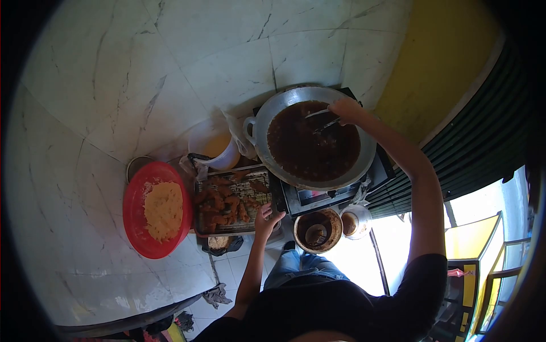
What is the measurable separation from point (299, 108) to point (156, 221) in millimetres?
870

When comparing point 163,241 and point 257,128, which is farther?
point 163,241

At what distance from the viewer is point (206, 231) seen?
27.87 inches

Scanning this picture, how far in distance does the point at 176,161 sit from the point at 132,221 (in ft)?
1.445

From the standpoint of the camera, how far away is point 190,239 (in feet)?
3.892

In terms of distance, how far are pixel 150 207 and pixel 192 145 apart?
1.420 ft

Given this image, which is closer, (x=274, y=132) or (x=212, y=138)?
(x=274, y=132)

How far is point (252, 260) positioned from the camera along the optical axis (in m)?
0.438

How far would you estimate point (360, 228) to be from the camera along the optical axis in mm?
1201

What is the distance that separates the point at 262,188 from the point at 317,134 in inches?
12.30

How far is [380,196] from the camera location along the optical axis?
3.171 feet

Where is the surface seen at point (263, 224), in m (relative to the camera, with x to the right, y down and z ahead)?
(-0.025, 0.164, 0.499)

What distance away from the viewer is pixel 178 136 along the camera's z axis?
2.394 feet

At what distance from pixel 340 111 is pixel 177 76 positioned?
52.8 cm

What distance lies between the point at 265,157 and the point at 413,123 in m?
0.800

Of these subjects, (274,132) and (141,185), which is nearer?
(274,132)

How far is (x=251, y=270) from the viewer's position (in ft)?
1.393

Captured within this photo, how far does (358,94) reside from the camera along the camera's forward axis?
0.800 metres

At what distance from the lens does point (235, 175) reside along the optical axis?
759mm

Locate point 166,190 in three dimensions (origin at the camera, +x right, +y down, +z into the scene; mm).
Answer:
(-553, 115, 796)

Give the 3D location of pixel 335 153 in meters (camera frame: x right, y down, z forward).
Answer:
(0.221, -0.051, 0.579)
